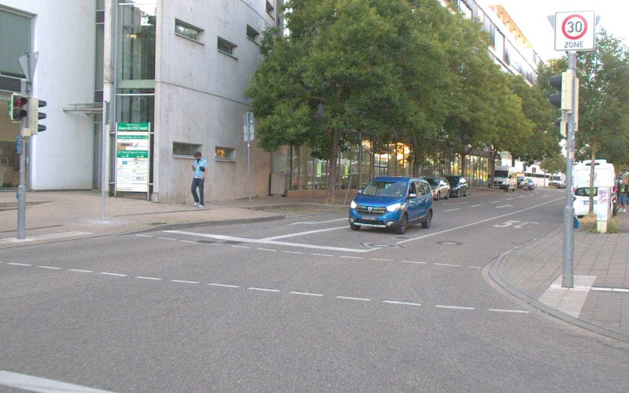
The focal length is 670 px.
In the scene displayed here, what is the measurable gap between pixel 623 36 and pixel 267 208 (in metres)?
15.2

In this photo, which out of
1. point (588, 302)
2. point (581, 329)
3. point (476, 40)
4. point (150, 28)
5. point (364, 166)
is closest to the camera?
point (581, 329)

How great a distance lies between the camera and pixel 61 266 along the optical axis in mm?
11907

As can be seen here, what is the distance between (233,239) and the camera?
57.4ft

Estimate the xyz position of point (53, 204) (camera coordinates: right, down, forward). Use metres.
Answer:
(-8.31, 0.23, 21.53)

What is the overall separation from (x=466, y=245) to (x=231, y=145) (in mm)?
13517

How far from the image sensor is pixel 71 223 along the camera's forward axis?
61.3 ft

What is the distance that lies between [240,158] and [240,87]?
2.99 m

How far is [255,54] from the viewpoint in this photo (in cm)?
3181

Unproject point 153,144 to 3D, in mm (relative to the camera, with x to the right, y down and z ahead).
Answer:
(-5903, -1816, 24687)

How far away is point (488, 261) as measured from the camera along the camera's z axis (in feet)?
48.7

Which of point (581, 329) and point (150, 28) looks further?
point (150, 28)

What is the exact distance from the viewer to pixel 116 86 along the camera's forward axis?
2477 centimetres

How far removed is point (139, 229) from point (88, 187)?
36.0ft

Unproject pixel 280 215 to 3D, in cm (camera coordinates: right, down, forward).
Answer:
(-132, 70, 2662)

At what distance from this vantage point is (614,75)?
24.7m

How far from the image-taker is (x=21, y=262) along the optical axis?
1241 centimetres

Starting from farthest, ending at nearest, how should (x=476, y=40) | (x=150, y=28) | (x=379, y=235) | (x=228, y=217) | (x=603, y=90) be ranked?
(x=476, y=40) → (x=150, y=28) → (x=603, y=90) → (x=228, y=217) → (x=379, y=235)

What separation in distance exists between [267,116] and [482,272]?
17250 mm

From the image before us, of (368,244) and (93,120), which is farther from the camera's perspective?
(93,120)

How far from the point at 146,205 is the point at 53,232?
20.3 feet

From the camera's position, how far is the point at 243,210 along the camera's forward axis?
83.2 feet

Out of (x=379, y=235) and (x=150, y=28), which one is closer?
(x=379, y=235)
